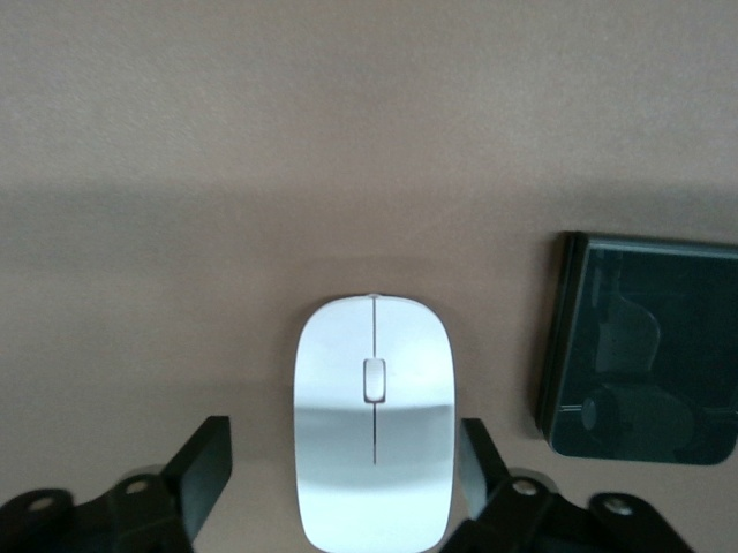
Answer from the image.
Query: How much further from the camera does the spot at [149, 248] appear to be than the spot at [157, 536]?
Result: About 3.0 in further away.
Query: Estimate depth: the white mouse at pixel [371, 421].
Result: Depth: 6.0 in.
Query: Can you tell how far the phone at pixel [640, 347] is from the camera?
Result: Close to 6.1 in.
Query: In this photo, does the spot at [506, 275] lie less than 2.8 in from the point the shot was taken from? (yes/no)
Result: no
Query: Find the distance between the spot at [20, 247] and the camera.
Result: About 6.3 in.
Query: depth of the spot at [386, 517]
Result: Roughly 6.4 in.
